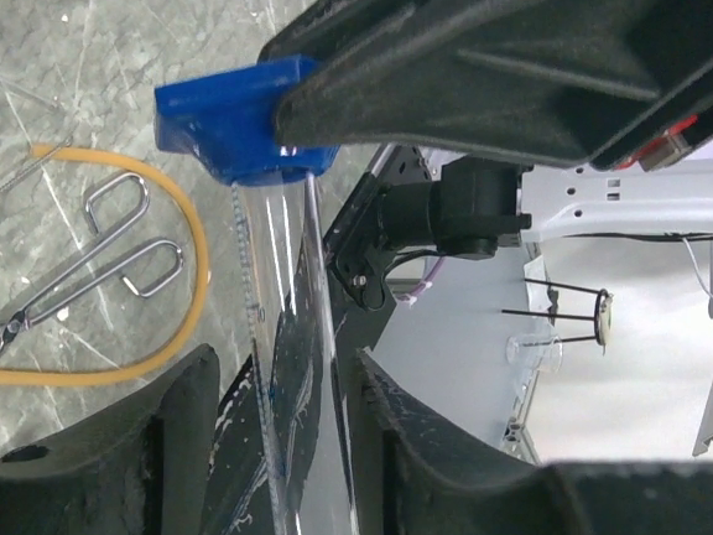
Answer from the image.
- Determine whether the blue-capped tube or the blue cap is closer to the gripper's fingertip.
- The blue-capped tube
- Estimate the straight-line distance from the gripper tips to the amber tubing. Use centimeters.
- 24.7 cm
